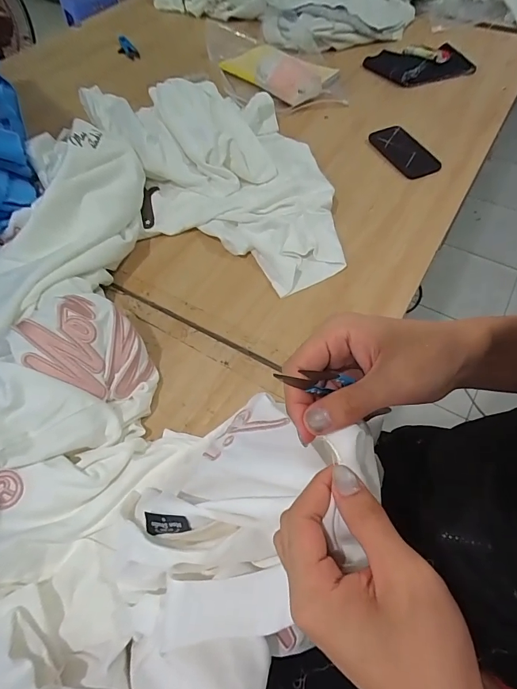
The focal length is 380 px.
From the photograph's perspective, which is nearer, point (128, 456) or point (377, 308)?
point (128, 456)

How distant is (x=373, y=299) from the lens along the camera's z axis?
566 mm

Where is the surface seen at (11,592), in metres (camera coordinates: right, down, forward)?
(-0.222, 0.225, 0.339)

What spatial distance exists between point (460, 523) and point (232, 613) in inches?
8.59

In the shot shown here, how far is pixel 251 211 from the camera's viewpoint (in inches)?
25.44

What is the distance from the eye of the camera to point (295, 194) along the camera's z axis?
0.659 metres

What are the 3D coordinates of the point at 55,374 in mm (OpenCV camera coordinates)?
(-219, 33, 418)

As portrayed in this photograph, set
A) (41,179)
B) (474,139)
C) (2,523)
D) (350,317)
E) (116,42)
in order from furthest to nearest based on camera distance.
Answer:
(116,42)
(474,139)
(41,179)
(2,523)
(350,317)

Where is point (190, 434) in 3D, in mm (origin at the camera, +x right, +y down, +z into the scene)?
(-81, 111, 456)

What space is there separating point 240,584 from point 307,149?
74.1cm

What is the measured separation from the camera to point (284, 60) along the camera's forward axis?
0.889 metres

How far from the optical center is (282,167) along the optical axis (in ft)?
2.324

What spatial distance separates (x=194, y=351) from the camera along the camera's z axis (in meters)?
0.531

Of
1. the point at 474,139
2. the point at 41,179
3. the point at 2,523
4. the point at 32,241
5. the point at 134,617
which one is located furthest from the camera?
the point at 474,139

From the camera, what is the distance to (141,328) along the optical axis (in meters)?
0.558

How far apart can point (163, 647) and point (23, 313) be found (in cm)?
41.0

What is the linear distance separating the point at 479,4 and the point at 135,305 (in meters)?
1.311

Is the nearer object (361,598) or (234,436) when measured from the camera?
(361,598)

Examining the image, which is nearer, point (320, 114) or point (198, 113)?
point (198, 113)

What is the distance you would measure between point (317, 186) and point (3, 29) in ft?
5.784

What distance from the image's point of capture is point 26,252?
547 millimetres

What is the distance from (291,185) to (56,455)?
0.551 m

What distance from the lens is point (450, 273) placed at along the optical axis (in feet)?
5.605
